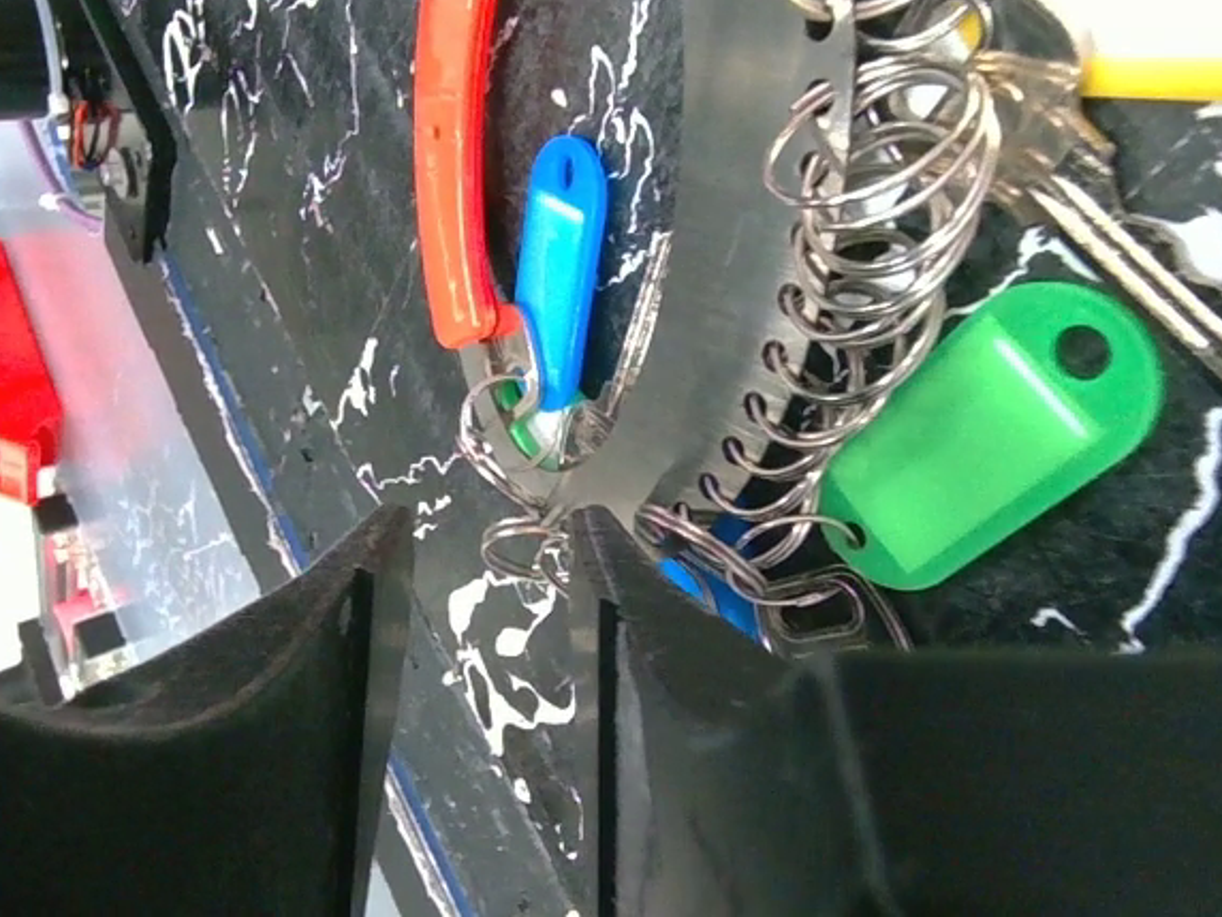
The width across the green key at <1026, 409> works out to 2 centimeters.
